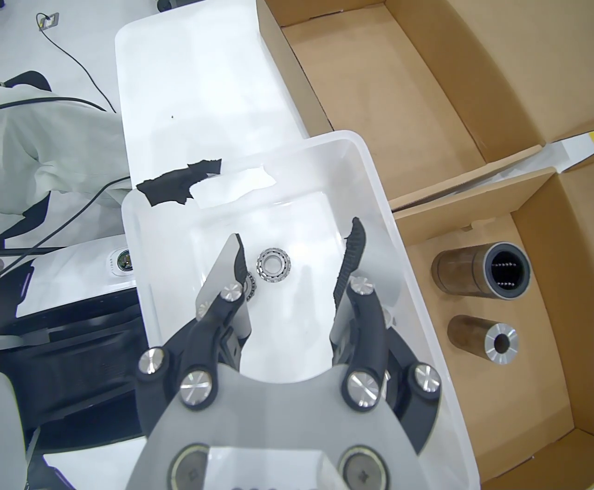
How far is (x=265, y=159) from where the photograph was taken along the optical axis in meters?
0.174

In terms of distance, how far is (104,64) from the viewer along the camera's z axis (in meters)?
0.935

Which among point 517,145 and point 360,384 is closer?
point 360,384

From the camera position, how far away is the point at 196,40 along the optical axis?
0.994 feet

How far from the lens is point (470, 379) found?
0.225m

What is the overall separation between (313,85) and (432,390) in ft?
1.079

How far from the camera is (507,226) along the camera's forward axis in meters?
0.253

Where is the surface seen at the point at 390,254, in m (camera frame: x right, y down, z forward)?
(0.044, 0.009, 0.099)

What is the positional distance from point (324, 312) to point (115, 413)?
581 mm

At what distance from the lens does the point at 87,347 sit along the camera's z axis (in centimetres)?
47.4

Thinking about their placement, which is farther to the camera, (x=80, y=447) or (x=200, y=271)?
(x=80, y=447)

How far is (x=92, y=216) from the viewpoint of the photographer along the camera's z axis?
815mm

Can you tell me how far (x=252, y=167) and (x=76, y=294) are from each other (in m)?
0.544

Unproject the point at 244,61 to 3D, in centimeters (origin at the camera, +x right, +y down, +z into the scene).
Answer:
(-6.6, -24.1, 29.7)

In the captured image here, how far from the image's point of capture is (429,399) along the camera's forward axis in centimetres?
6.1

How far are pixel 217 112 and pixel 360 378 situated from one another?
322 millimetres

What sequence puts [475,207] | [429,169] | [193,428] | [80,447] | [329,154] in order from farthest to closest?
[80,447] > [429,169] > [475,207] > [329,154] > [193,428]

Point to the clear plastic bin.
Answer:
(376, 180)
